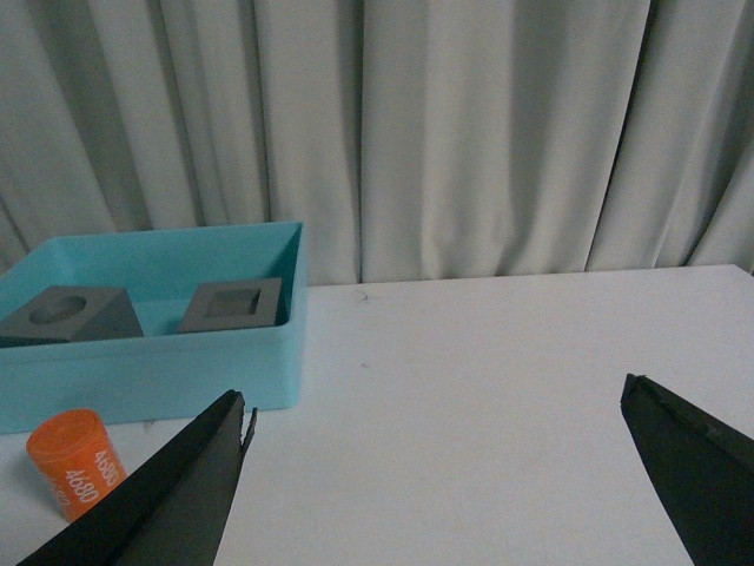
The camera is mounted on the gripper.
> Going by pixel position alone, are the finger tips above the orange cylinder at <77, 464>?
yes
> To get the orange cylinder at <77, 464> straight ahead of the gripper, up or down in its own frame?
down
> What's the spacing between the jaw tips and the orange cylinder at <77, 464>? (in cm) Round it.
33
